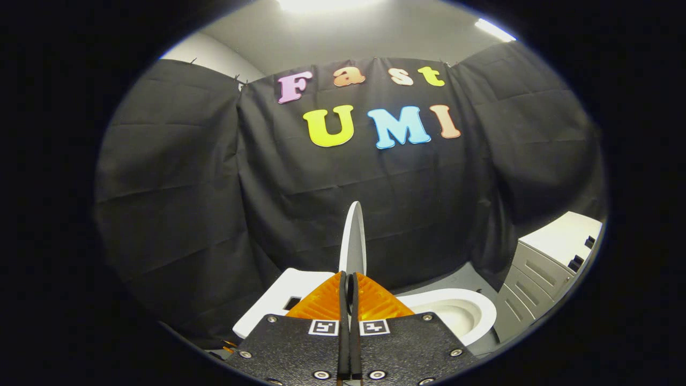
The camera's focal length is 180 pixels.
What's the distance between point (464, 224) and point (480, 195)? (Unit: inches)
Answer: 11.3 in
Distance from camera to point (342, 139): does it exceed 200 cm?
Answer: No
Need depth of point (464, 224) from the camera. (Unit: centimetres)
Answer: 108.3 cm
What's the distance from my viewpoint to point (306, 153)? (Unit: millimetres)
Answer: 1036 mm
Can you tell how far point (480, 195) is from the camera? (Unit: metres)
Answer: 1.054 m
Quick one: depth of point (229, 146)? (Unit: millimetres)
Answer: 958 mm
